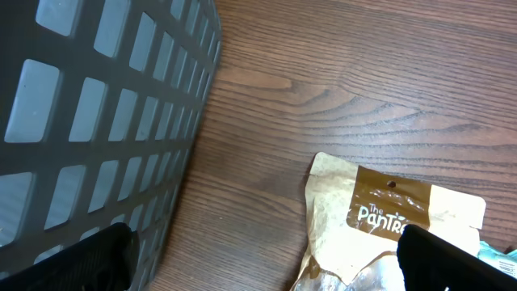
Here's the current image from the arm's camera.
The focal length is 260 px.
Pushed sideways the long way to the frame's border, which border does the brown snack bag seen at (365, 202) hit, right or left?
a. right b. left
b
Using clock directions with 12 straight ahead, is the grey basket seen at (110, 61) nearer 9 o'clock or 3 o'clock for someone in front of the camera facing it?
a. 9 o'clock b. 3 o'clock
b
